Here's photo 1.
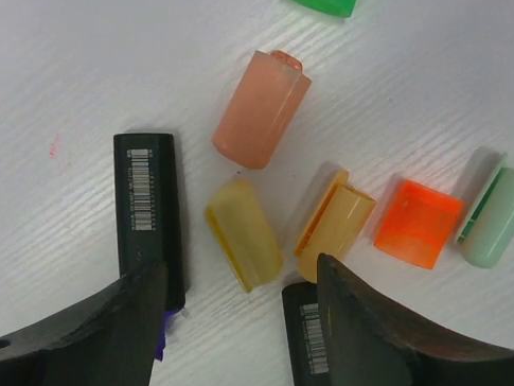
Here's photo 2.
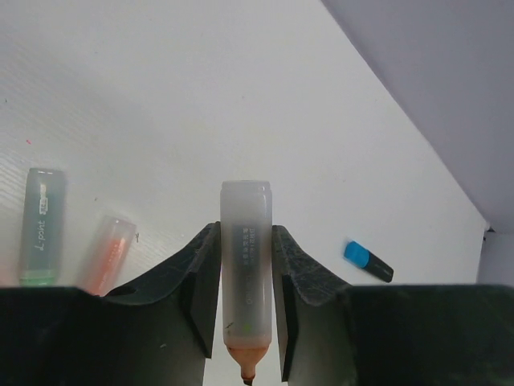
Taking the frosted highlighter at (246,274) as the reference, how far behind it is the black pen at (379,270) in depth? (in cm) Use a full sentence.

Measured from the camera, the black pen at (379,270) sits behind the frosted highlighter at (246,274) by 29.8 cm.

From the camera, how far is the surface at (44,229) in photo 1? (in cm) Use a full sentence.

The surface at (44,229) in photo 1 lies at roughly 18.2 cm from the camera.

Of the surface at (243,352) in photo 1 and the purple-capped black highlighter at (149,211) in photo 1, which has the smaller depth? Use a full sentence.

In the depth comparison of the surface at (243,352) in photo 1 and the purple-capped black highlighter at (149,211) in photo 1, the closer one is the purple-capped black highlighter at (149,211) in photo 1.

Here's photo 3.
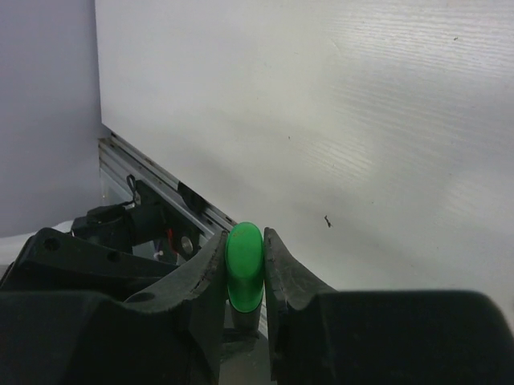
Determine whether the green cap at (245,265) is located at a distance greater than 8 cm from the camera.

yes

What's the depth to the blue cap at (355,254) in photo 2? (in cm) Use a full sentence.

The depth of the blue cap at (355,254) in photo 2 is 41.3 cm.

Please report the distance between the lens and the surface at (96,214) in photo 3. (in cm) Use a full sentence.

In camera coordinates, the surface at (96,214) in photo 3 has a depth of 45.3 cm.

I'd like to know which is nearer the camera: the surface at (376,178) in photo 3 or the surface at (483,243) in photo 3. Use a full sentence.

Comparing the surface at (376,178) in photo 3 with the surface at (483,243) in photo 3, the nearer to the camera is the surface at (483,243) in photo 3.

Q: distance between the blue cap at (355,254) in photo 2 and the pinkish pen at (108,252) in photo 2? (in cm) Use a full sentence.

Going straight from the blue cap at (355,254) in photo 2 to the pinkish pen at (108,252) in photo 2 covers 29.9 cm.

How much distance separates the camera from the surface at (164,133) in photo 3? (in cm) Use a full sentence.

The surface at (164,133) in photo 3 has a depth from the camera of 49.2 cm.

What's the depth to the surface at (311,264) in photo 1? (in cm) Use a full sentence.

The range from the camera to the surface at (311,264) in photo 1 is 16.6 cm.

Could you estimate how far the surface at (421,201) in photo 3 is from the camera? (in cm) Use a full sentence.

Seen from the camera, the surface at (421,201) in photo 3 lies at a depth of 24.1 cm.

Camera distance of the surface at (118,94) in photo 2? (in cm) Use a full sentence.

The camera is separated from the surface at (118,94) in photo 2 by 26.8 cm.

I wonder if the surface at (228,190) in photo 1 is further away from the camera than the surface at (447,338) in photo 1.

yes

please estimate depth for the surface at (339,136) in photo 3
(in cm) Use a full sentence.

The photo places the surface at (339,136) in photo 3 at a depth of 28.0 cm.

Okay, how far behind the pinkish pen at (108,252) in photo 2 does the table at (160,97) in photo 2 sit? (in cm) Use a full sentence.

The table at (160,97) in photo 2 is more remote from the camera than the pinkish pen at (108,252) in photo 2 by 4.0 cm.

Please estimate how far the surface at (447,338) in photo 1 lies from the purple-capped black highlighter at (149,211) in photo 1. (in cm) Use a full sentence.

Going straight from the surface at (447,338) in photo 1 to the purple-capped black highlighter at (149,211) in photo 1 covers 12.1 cm.

